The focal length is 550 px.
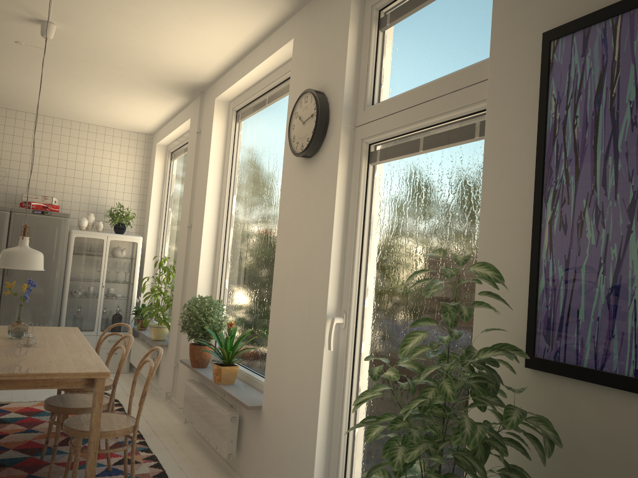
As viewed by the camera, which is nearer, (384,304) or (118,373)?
(384,304)

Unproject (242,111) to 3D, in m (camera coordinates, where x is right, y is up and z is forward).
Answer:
(-0.64, 1.03, 4.63)

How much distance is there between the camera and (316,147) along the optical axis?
290 cm

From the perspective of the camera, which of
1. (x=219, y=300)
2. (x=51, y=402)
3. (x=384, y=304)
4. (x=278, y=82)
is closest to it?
(x=384, y=304)

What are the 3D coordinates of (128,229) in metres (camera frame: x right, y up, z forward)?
(-2.37, 0.07, 6.84)

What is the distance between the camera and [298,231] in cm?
304

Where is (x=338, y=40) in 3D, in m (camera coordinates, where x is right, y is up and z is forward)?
(0.10, 1.01, 2.87)

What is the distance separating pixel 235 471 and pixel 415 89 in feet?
8.42

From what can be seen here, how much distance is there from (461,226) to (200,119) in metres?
3.56

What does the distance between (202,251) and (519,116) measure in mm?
3380

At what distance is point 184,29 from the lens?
3.74 meters

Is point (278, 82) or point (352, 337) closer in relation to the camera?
point (352, 337)

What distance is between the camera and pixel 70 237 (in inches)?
241

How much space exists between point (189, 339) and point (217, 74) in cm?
217

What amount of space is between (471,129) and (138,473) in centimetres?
285

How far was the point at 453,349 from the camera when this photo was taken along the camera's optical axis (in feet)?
6.75

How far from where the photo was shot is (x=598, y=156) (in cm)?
146

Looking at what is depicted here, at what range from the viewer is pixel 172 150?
263 inches

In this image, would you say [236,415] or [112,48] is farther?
[112,48]

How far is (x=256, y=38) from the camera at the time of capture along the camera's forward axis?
379 cm

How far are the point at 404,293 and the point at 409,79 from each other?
3.14 feet

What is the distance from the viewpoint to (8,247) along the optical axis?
5.78 meters

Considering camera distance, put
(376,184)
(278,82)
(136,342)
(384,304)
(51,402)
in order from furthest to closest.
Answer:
(136,342), (278,82), (51,402), (376,184), (384,304)
